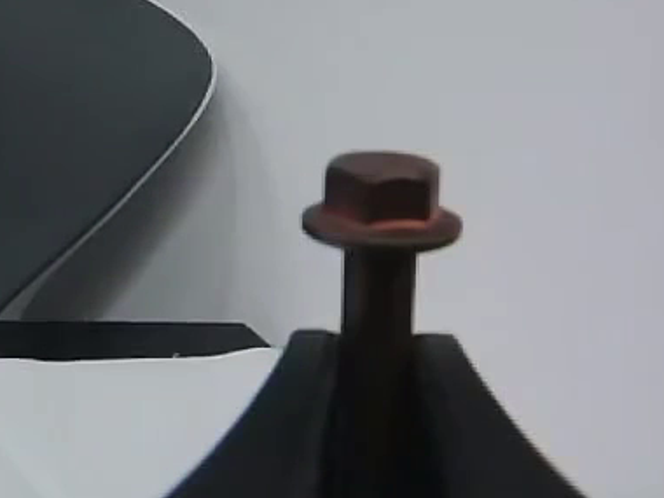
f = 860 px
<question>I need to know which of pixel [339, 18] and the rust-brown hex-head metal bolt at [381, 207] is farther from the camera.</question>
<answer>pixel [339, 18]</answer>
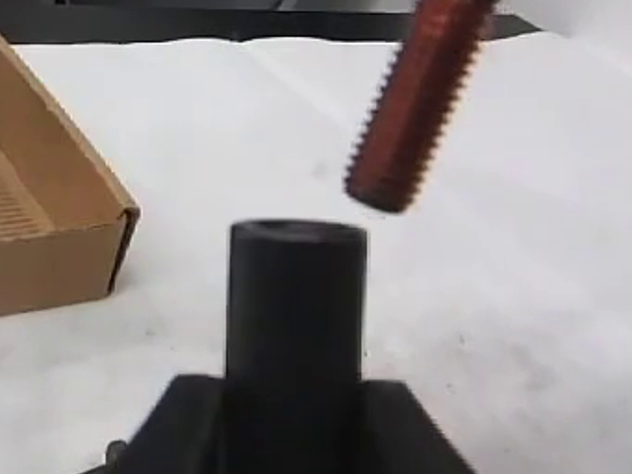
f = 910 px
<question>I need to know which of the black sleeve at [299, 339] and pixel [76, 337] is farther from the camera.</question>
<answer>pixel [76, 337]</answer>
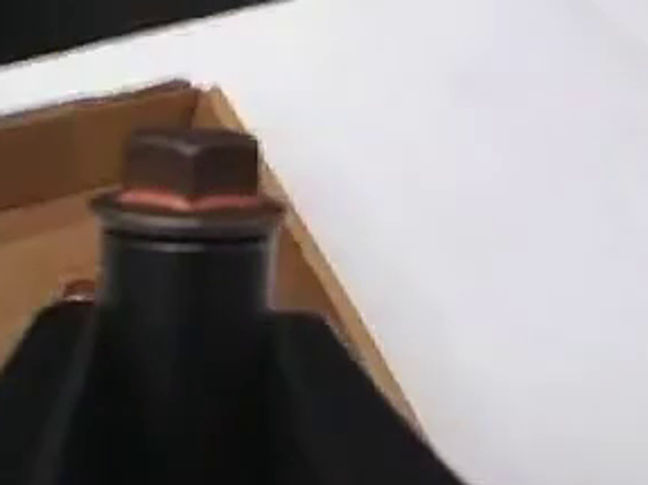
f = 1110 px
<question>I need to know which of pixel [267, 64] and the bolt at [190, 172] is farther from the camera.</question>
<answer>pixel [267, 64]</answer>
